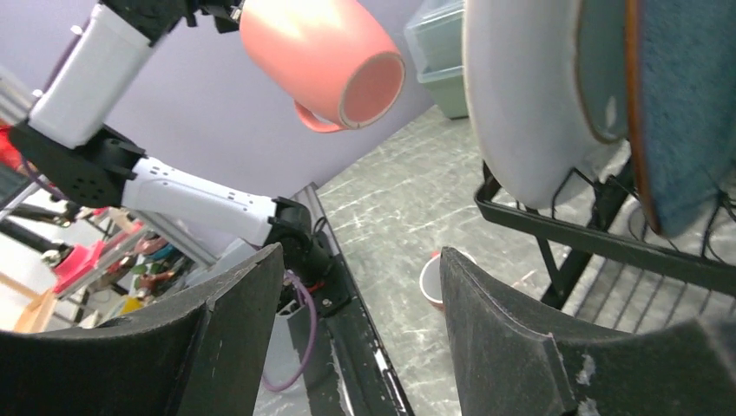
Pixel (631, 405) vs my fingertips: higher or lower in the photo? Pixel (631, 405) is lower in the photo.
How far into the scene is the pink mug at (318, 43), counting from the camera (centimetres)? Depth: 22.7 centimeters.
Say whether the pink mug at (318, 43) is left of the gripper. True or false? True.
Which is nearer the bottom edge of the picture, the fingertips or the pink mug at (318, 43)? The fingertips are nearer the bottom of the picture than the pink mug at (318, 43).
